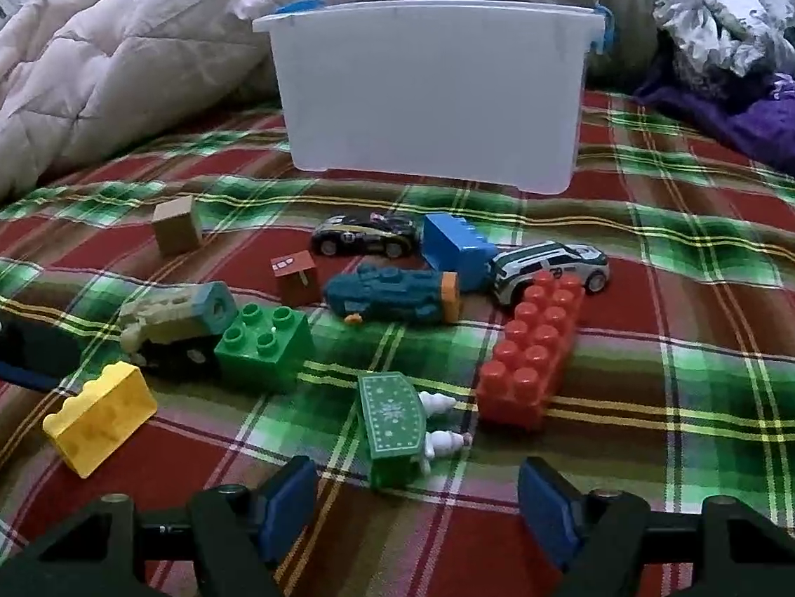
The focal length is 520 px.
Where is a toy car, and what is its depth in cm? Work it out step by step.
Location: (389, 234)
Opposite edges: (313, 232), (417, 236)
Size in pixels = sqrt((417 - 313)**2 + (236 - 232)**2) = 104 px
Actual size ~ 6.0 cm
Distance = focal length * actual size / size in pixels = 520 * 6.0 / 104 = 30.0 cm
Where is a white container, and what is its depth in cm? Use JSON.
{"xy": [452, 89], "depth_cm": 33.6}
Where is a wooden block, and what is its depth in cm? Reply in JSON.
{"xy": [175, 219], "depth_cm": 31.1}
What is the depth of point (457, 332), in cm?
23.0
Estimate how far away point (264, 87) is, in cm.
66.3
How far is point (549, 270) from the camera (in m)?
0.23
